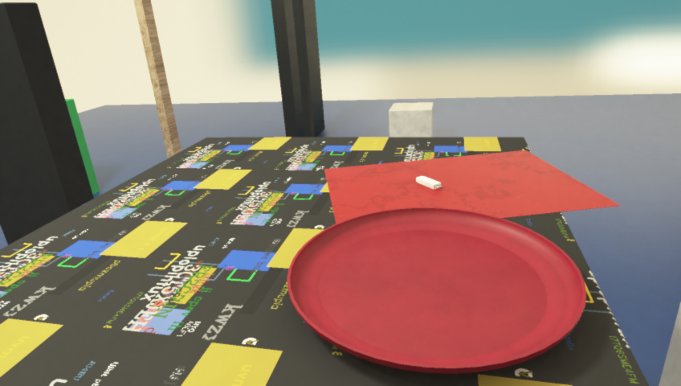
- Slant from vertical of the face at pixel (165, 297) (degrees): 90
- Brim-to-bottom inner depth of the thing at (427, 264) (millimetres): 17
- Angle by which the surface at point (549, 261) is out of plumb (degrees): 64
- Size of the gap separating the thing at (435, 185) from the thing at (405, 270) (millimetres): 113
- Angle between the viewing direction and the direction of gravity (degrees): 68
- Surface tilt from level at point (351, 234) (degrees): 23
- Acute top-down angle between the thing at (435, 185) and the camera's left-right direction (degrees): 58
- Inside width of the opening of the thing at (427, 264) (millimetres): 264
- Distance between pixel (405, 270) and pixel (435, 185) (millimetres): 238
